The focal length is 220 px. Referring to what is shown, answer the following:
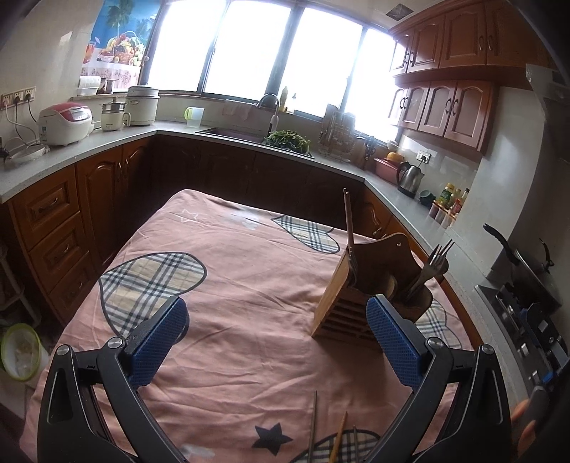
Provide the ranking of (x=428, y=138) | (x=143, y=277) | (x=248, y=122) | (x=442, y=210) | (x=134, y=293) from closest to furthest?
1. (x=134, y=293)
2. (x=143, y=277)
3. (x=442, y=210)
4. (x=428, y=138)
5. (x=248, y=122)

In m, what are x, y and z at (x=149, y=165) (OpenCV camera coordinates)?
(-0.845, -0.461, 1.264)

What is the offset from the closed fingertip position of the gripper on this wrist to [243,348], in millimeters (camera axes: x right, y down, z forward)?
(-42, 122, 140)

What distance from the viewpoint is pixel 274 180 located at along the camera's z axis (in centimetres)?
137.2

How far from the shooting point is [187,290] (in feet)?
1.079

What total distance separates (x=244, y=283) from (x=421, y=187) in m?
1.628

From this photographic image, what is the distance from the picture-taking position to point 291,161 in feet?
4.280

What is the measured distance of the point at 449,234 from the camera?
0.842 metres

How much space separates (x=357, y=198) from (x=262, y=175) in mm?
638

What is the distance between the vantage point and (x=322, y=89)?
1.683 metres

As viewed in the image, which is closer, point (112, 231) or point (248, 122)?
point (112, 231)

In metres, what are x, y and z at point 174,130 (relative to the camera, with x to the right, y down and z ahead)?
(-0.658, -0.683, 1.235)

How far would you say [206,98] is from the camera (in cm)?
158.1

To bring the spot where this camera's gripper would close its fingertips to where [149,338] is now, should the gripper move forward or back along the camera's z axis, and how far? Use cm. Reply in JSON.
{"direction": "back", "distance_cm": 5.9}

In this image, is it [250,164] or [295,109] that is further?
[295,109]

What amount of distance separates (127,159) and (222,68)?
4.361ft

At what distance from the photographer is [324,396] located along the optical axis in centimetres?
23.0

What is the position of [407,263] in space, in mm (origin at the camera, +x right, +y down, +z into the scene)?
(204, 45, 291)

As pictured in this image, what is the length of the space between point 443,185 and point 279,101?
1388 mm

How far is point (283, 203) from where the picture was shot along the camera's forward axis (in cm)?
145.1

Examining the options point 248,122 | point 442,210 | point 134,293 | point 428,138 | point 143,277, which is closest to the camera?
point 134,293

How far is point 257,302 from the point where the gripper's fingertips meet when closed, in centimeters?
23.4

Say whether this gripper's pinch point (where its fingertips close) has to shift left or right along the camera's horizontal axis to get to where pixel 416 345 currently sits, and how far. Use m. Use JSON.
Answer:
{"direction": "right", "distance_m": 0.055}

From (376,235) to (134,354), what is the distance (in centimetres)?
116.7

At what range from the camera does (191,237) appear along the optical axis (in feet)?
1.461

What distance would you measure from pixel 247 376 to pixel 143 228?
1.263ft

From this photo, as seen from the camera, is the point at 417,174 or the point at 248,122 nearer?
the point at 417,174
